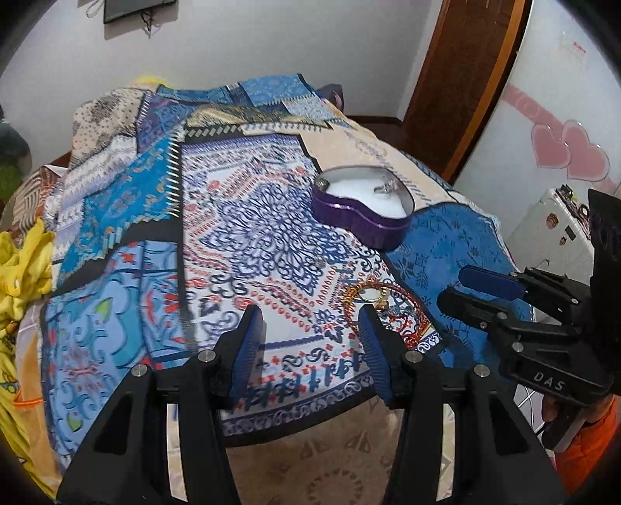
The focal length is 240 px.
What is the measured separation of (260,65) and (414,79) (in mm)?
1376

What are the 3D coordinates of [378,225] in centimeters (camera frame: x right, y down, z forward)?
(5.7, -2.1, 19.6)

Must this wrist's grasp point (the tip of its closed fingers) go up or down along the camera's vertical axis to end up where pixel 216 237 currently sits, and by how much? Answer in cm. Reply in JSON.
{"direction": "up", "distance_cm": 4.6}

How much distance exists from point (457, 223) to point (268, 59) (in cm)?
147.7

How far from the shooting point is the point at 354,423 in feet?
0.346

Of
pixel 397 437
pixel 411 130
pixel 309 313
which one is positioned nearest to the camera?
pixel 397 437

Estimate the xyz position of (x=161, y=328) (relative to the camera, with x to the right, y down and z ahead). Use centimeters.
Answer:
(-8.7, 4.5, 11.3)

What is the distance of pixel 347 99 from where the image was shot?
1.604 m

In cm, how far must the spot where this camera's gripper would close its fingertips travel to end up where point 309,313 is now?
3.2

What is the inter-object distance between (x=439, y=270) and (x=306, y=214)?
5.59 inches

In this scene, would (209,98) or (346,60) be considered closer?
(209,98)

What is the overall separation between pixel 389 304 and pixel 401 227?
67 mm

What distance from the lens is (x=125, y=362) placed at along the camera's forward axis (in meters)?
0.095

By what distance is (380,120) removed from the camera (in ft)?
6.312

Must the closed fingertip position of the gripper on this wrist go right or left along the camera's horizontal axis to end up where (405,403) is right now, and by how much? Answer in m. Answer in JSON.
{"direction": "right", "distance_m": 0.032}

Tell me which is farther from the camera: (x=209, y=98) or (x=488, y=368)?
(x=209, y=98)

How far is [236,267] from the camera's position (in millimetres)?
171

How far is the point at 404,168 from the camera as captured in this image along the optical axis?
321 mm

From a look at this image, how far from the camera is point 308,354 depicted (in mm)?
136

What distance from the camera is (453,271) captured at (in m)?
0.202

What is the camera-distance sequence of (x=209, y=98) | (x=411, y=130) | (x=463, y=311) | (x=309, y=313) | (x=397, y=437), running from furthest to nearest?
1. (x=411, y=130)
2. (x=209, y=98)
3. (x=309, y=313)
4. (x=463, y=311)
5. (x=397, y=437)

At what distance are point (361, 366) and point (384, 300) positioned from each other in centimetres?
6.2

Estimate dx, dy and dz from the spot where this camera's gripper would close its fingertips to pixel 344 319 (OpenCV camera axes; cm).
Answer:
(2.4, 1.4, 3.3)

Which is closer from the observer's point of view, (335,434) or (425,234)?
(335,434)

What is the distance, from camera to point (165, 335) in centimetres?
11.2

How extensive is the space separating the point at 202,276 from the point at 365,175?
0.651 ft

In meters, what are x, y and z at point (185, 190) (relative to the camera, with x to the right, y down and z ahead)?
(-0.139, -0.066, 0.233)
